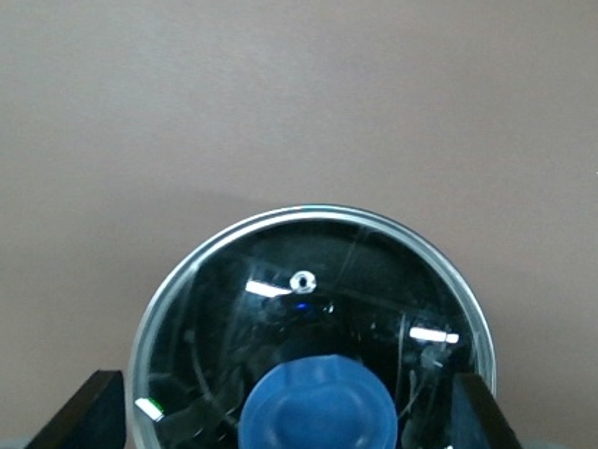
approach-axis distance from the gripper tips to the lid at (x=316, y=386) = 2.0 inches
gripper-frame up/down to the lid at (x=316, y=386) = Down 1.0 inches
